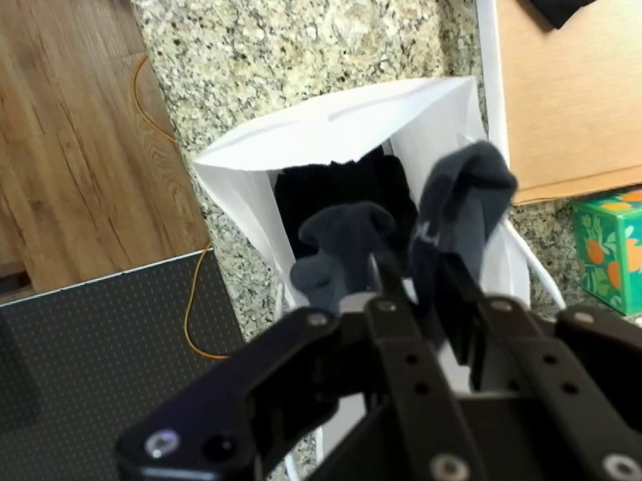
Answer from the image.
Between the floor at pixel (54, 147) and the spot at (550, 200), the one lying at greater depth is the floor at pixel (54, 147).
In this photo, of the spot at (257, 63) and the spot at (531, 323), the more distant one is the spot at (257, 63).
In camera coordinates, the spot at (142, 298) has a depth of 57.0 inches.
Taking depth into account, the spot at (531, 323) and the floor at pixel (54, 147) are 56.6 inches apart.
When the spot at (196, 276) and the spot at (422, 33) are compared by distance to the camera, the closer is the spot at (422, 33).
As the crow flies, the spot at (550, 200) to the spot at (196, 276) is 42.9 inches.
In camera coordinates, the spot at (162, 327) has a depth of 58.0 inches.
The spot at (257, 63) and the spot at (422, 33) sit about 7.2 inches from each other.
